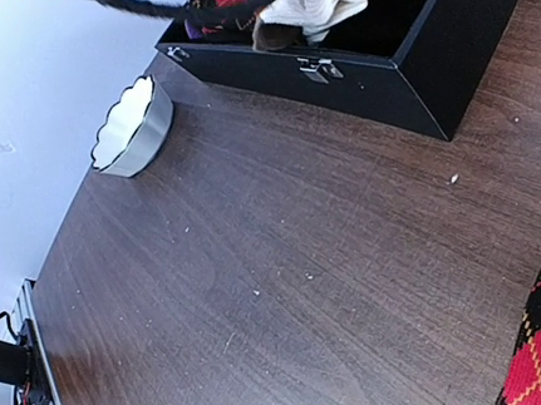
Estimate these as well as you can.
For this image, determine the depth of the spot at (24,332). Reply in plain English. Measured from the camera, the spot at (24,332) is 60.2 centimeters away.
Measure how far the spot at (448,354) and the spot at (362,99) are from each other. Reply in plain English. The vector from the spot at (448,354) to the spot at (362,99) has a length of 16.5 centimeters.
If I'm looking through this camera, how far away is the spot at (362,99)? Reply in plain English. The distance from the camera to the spot at (362,99) is 26.7 centimeters.
how far away is the spot at (383,158) from the camera in this shot
Reply in plain English. In camera coordinates, the spot at (383,158) has a depth of 27.8 centimeters.
For this photo, is the spot at (448,354) or the spot at (101,218) closer to the camera? Reply in plain English. Between the spot at (101,218) and the spot at (448,354), the nearer to the camera turns out to be the spot at (448,354).
Please report the distance between the lens and the spot at (265,260). Reply in plain English. The spot at (265,260) sits 31.4 centimeters from the camera.
Work out how far the spot at (29,15) is from the camera's viewpoint. Reply in plain English. The depth of the spot at (29,15) is 58.0 centimeters.
